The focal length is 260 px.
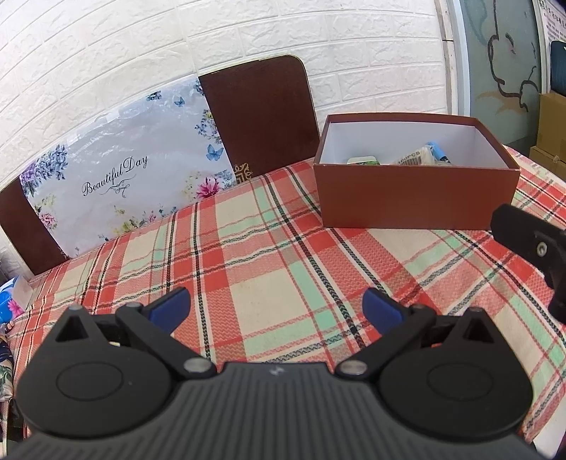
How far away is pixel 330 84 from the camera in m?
0.51

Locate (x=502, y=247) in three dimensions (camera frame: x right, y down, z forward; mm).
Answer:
(297, 24, 250)

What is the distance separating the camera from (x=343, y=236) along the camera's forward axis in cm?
35.1

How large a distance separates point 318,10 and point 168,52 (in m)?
0.32

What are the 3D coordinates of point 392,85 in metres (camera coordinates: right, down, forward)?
(0.295, -0.360, 0.547)

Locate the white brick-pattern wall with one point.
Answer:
(177,46)

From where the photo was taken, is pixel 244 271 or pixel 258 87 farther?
pixel 258 87

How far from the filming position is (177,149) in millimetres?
474

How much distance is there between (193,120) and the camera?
456 millimetres

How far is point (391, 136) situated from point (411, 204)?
0.18m

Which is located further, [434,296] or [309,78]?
[309,78]

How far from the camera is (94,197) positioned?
46.0cm

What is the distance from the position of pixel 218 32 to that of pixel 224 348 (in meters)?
0.52

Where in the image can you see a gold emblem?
(242,173)

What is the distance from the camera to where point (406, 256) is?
293 mm

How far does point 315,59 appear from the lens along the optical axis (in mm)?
472

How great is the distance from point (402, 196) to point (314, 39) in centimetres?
39.6

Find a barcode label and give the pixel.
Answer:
(414, 157)

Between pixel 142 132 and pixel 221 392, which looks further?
pixel 142 132

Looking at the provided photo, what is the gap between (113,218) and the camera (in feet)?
1.64
